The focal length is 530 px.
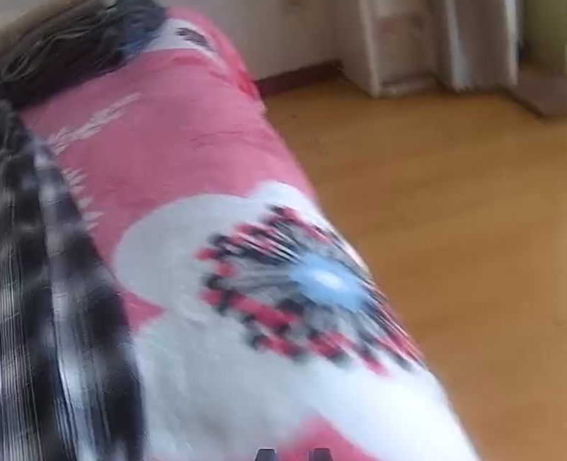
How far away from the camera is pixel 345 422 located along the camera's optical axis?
0.201m

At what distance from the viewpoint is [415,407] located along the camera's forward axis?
215 millimetres

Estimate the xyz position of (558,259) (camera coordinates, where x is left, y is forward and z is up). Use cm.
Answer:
(-52.1, 91.8, -3.8)

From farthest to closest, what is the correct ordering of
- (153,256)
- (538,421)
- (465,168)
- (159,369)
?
1. (465,168)
2. (538,421)
3. (153,256)
4. (159,369)

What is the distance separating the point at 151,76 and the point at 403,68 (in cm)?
113.4

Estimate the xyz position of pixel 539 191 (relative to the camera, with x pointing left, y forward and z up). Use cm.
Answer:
(-56.7, 109.5, 10.5)

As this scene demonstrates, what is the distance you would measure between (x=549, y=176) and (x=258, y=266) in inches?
42.11

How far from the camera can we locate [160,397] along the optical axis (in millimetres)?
222

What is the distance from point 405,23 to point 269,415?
58.24 inches

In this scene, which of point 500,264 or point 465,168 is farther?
point 465,168

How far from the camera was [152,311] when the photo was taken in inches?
10.48

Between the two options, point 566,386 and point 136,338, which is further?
point 566,386

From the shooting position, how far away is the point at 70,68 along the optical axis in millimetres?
649

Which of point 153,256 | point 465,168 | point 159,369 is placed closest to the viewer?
point 159,369

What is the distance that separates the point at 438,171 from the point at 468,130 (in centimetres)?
22.9

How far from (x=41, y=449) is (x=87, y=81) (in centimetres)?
56.1

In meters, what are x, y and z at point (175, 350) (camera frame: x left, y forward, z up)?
(0.051, 0.243, -0.055)

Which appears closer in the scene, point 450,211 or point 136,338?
point 136,338

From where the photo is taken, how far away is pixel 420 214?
43.41 inches

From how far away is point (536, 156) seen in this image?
1204 mm

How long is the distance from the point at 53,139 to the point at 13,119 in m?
0.075

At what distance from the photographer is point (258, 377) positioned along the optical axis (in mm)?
223

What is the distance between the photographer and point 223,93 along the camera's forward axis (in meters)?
0.519
